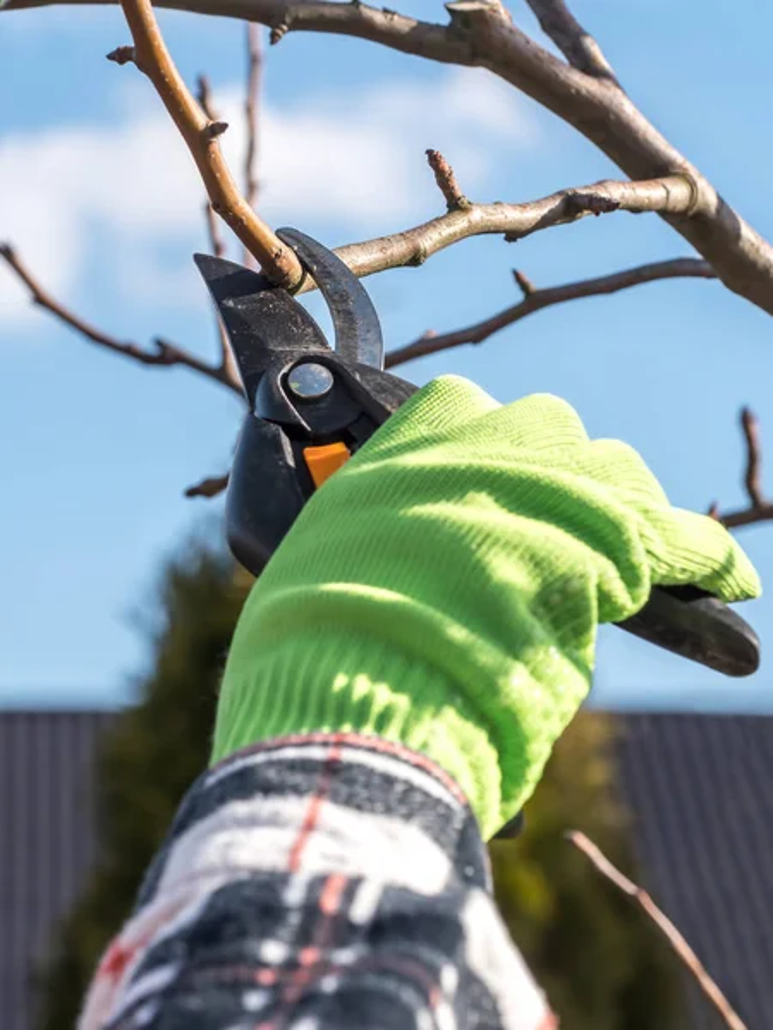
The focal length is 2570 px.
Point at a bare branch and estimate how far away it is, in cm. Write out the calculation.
Location: (514, 220)
Endpoints: (304, 282), (689, 186)
Size in the image = sqrt((689 - 304)^2 + (282 - 186)^2) = 397 px
True size ≈ 14.0 cm
Depth = focal length * true size / size in the image = 2570 * 14.0 / 397 = 90.6 cm
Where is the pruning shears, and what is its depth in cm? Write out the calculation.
Location: (349, 409)
Endpoints: (200, 270), (751, 672)
Size in the image = sqrt((751 - 200)^2 + (672 - 270)^2) = 682 px
True size ≈ 20.3 cm
Depth = focal length * true size / size in the image = 2570 * 20.3 / 682 = 76.5 cm
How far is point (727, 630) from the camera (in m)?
0.69
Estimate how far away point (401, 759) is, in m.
0.58
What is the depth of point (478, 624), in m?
0.60
